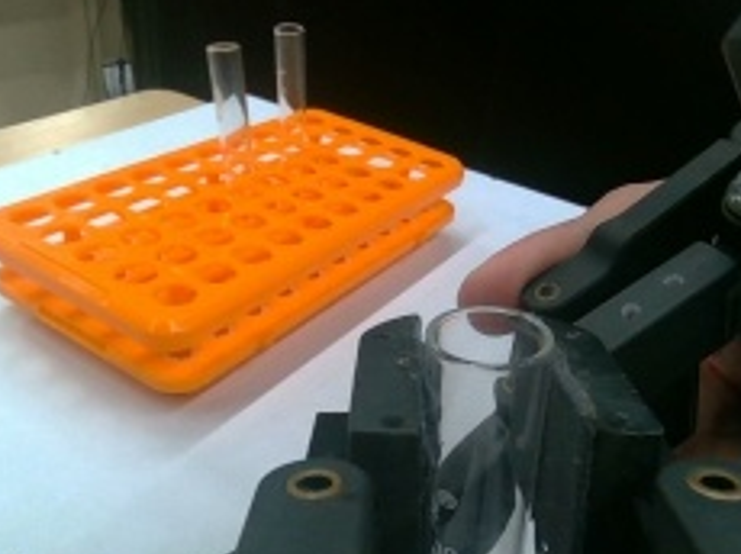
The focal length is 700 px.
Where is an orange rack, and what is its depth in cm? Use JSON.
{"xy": [182, 256], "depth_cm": 30.5}
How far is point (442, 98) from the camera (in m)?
1.172
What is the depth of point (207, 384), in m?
0.309
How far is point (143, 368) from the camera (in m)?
0.283
